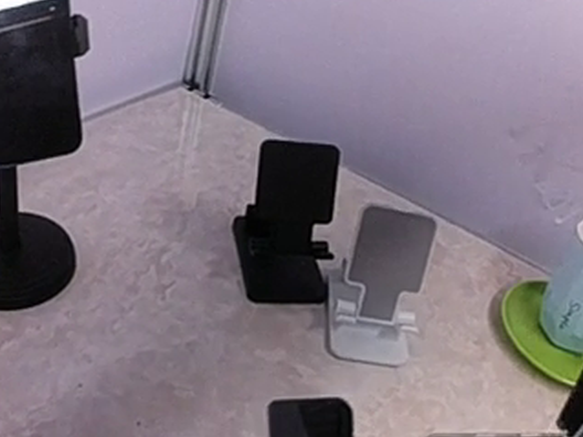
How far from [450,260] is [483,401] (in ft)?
0.633

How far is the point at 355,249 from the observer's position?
19.70 inches

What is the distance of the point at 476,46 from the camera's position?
2.320 feet

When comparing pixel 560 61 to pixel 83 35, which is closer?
pixel 83 35

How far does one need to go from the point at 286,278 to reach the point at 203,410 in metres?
0.161

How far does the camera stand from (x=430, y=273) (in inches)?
24.79

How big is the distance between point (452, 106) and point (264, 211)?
32.7 cm

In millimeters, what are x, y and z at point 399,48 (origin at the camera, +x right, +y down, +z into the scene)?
(127, -207, 757)

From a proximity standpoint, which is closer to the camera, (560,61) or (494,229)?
(560,61)

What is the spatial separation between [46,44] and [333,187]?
0.265 metres

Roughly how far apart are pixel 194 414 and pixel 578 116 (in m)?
0.521

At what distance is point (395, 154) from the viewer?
32.06 inches

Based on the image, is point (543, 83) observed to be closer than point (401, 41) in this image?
Yes

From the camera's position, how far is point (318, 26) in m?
0.805

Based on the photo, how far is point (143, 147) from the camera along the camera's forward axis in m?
0.716

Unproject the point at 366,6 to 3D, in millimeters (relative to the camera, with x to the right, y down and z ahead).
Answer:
(87, -260, 761)

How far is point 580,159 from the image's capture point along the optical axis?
688 mm

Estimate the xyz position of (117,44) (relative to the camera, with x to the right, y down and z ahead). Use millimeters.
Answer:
(-215, -214, 762)

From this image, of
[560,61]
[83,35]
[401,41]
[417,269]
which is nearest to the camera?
[83,35]

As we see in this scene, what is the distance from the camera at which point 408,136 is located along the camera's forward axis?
2.613ft

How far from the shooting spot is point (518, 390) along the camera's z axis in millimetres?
514

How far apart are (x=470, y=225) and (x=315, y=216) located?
323mm

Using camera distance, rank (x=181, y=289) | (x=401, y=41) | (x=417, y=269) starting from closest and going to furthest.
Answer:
(x=417, y=269) → (x=181, y=289) → (x=401, y=41)
